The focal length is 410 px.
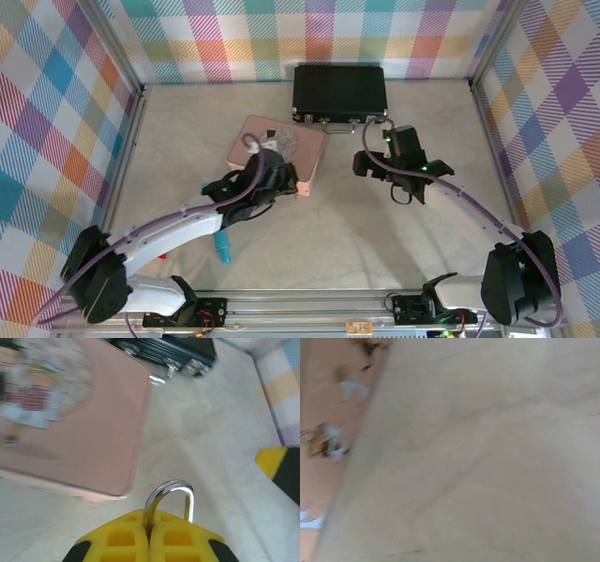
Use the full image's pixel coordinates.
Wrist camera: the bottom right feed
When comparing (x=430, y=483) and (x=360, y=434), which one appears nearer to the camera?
(x=430, y=483)

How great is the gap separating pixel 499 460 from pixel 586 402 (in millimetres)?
60

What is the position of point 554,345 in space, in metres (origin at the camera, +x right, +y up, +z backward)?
(0.061, 0.061, -0.230)

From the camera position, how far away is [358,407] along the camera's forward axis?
0.878 ft

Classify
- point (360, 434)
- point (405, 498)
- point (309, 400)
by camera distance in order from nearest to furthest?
point (309, 400) < point (405, 498) < point (360, 434)

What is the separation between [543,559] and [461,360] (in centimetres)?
12.7

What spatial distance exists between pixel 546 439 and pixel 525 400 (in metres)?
0.03

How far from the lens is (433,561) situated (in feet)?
0.79

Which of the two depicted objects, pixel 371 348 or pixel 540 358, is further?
pixel 371 348

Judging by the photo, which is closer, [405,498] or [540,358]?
[540,358]

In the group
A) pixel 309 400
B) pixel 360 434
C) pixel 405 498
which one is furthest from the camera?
pixel 360 434

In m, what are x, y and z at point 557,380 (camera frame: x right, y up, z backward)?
(0.061, 0.040, -0.227)

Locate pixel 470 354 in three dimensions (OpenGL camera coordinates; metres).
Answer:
(0.013, 0.060, -0.251)

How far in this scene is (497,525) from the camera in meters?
0.23

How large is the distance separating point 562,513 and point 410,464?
97mm

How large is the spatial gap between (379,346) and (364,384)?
2.6cm

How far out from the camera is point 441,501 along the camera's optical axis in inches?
9.59

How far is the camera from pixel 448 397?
252 mm

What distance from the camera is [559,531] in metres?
0.21

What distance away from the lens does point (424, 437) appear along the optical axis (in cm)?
25.4

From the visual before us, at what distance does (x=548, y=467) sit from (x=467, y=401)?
2.50 inches

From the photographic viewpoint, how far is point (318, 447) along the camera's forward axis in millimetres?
247

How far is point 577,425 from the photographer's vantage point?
0.716 feet
